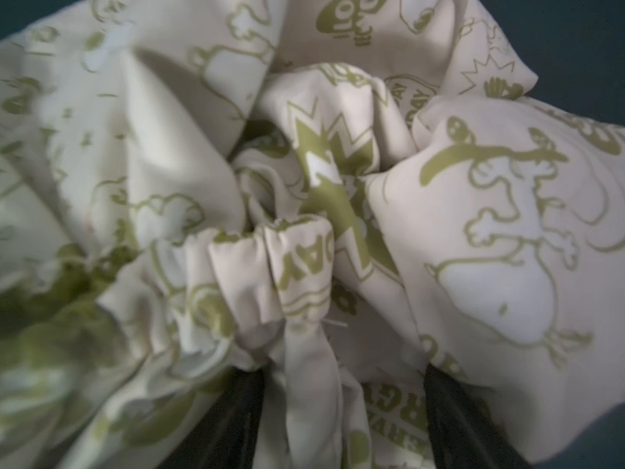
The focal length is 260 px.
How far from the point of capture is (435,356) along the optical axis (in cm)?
7.8

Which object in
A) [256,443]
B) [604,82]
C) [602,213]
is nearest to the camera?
[602,213]

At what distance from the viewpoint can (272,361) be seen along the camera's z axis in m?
0.079

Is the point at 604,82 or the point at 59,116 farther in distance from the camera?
the point at 604,82

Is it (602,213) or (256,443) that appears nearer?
(602,213)

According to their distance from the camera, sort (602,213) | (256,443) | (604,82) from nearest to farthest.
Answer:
(602,213) < (256,443) < (604,82)

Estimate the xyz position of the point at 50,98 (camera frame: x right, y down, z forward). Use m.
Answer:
(-0.087, -0.043, 0.095)

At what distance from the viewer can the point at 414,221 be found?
72mm

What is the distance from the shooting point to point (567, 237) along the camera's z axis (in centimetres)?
6.2

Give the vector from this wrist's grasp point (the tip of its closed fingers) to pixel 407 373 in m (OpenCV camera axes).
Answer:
(0.029, 0.001, 0.003)

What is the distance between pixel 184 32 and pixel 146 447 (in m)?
0.099

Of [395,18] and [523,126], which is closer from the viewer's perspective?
[523,126]

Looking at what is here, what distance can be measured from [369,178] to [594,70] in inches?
6.18

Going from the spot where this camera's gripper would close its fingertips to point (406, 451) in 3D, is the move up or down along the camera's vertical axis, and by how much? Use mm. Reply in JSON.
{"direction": "down", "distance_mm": 26}

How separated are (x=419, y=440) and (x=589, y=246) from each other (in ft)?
0.268

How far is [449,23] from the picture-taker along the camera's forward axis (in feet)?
0.333

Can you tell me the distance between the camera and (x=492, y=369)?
6.9cm

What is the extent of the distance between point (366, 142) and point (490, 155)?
0.035 metres

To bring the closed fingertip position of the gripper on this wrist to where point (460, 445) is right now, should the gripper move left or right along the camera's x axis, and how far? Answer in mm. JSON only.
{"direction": "right", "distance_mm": 31}

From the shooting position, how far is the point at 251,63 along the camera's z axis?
7.4 centimetres

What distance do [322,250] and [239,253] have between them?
0.021 meters

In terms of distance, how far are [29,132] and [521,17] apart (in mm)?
232

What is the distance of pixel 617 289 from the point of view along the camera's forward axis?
0.205 feet

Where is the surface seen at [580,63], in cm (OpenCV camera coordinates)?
(14.7, -8.8, 13.0)

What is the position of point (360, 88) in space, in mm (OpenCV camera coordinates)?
(15, -42, 79)

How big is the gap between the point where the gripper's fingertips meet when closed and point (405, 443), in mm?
36

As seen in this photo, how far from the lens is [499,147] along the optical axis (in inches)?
2.62
